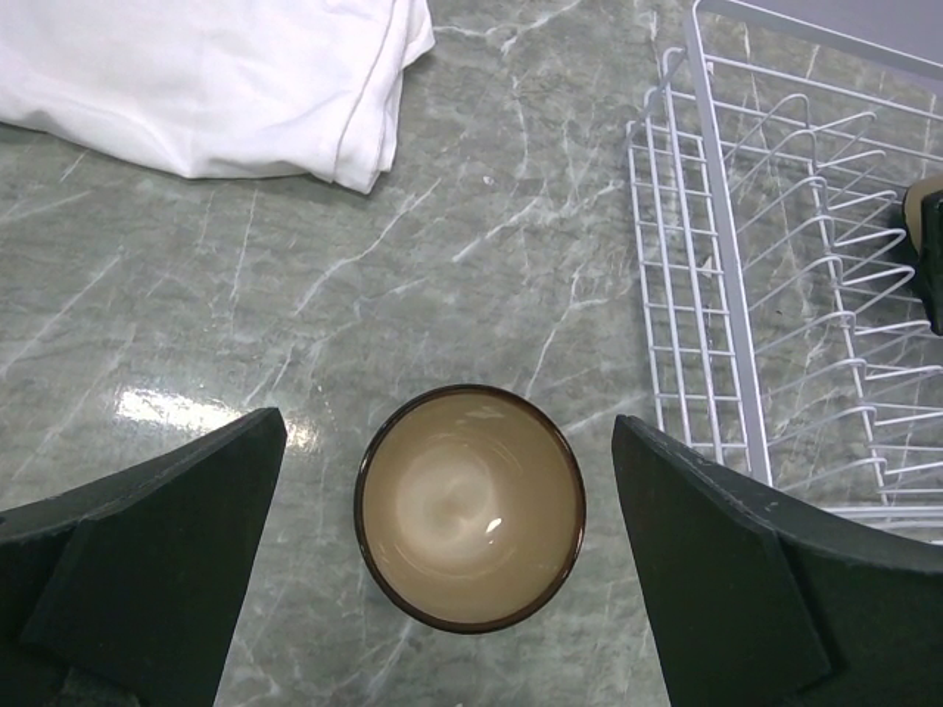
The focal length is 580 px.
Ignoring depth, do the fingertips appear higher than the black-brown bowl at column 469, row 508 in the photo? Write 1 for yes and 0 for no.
1
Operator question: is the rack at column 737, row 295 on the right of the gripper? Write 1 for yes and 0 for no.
1
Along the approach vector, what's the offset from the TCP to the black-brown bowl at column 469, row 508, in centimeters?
5.8
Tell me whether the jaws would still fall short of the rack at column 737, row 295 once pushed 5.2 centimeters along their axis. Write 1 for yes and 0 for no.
1
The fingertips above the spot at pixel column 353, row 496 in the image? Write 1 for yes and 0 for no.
1
